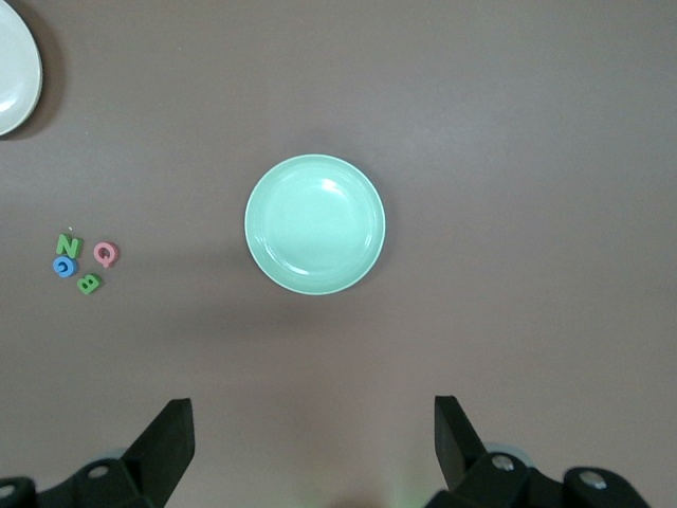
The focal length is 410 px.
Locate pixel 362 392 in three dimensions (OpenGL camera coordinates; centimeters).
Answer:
(3.4, -21.4, -64.3)

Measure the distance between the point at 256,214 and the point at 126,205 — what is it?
0.659 ft

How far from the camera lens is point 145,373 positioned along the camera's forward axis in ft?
2.134

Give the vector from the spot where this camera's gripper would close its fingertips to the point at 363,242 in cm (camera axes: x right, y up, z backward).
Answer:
(4.3, 7.8, -43.2)

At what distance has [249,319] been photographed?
0.629 m

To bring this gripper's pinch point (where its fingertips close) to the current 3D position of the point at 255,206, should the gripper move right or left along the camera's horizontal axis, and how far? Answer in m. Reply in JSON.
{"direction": "left", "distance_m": 0.110}

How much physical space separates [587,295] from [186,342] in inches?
24.19

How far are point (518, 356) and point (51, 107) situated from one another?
2.576 feet

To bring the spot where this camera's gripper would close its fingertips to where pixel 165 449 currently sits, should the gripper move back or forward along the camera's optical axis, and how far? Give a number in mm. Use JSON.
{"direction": "back", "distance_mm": 38}

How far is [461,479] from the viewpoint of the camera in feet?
0.340

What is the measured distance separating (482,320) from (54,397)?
0.698 metres

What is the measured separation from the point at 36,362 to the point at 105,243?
0.777 feet

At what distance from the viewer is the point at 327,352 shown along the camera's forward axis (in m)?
0.634

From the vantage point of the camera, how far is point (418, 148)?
0.578 metres

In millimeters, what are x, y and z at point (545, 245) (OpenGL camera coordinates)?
(298, 16, -595)

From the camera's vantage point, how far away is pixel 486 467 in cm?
10.3

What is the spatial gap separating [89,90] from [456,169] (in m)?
0.537

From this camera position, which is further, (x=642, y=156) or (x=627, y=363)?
(x=627, y=363)

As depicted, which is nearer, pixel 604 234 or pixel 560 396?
pixel 604 234

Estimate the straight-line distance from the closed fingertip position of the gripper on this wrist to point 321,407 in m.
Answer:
0.520

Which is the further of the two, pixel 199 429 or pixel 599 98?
pixel 199 429

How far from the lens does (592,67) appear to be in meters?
0.552

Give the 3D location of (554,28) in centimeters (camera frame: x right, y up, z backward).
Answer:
(28.8, 30.6, -54.6)

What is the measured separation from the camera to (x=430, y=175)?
0.584 m

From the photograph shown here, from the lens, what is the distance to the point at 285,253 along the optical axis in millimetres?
604
